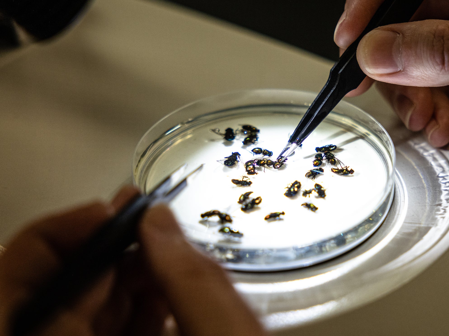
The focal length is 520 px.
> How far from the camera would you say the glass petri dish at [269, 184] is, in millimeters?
About 177 mm
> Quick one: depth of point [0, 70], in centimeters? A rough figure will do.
About 23 cm
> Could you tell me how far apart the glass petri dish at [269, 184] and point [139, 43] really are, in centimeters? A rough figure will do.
About 12 cm
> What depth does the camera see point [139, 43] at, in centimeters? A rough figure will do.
About 26 cm
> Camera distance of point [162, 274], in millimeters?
About 124 mm
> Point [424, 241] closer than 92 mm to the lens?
No
